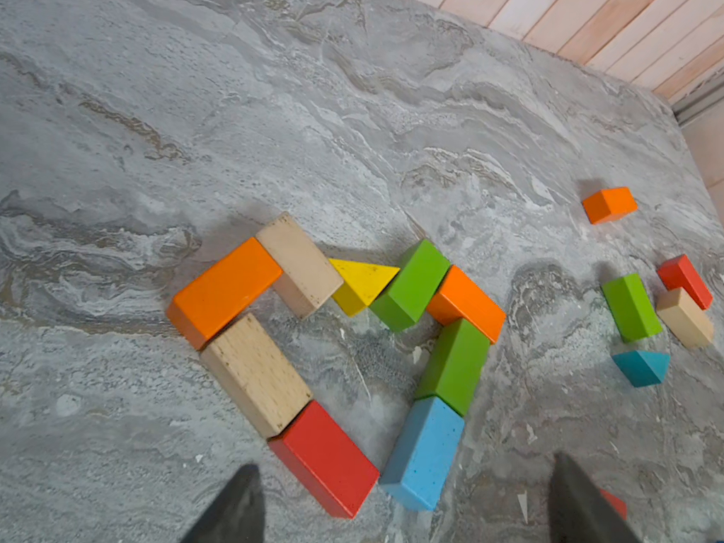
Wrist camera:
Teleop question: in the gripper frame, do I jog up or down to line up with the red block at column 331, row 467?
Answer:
down
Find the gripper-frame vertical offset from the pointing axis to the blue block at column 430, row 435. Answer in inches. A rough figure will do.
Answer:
down by 7 inches
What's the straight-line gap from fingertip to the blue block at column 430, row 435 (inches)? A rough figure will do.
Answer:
9 inches
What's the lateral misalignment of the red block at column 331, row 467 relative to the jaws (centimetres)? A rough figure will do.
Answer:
left by 4 centimetres
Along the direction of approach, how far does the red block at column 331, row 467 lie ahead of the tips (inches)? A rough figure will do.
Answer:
4 inches
